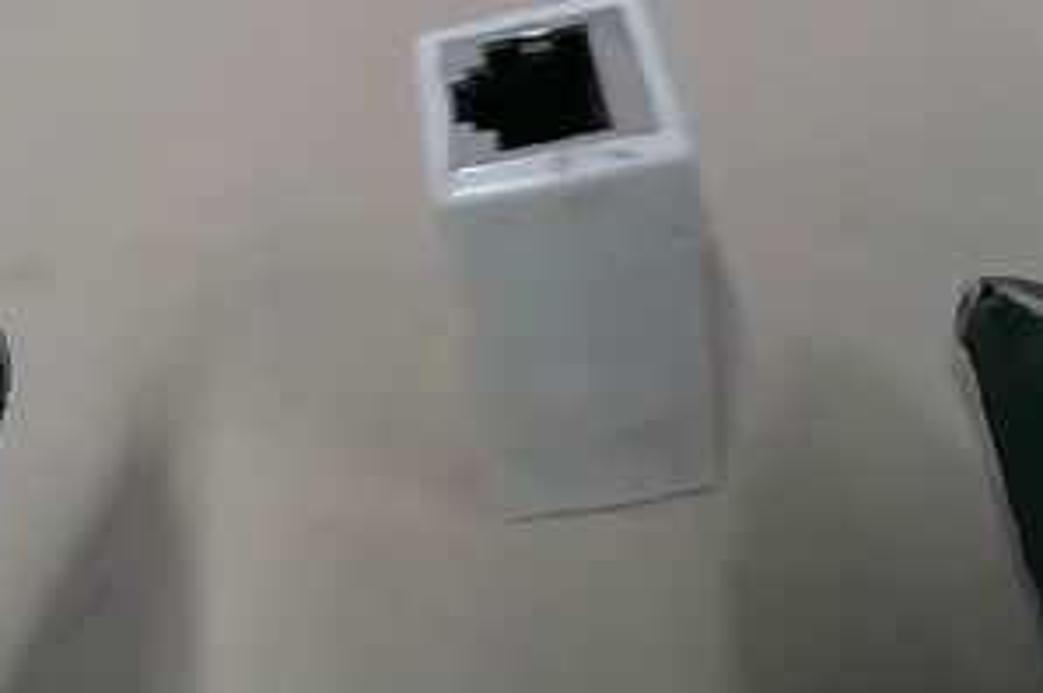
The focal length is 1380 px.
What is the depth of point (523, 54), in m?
0.102
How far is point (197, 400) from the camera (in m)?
0.131
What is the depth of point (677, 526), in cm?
10.8
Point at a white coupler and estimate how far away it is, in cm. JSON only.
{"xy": [565, 243], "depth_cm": 9.4}
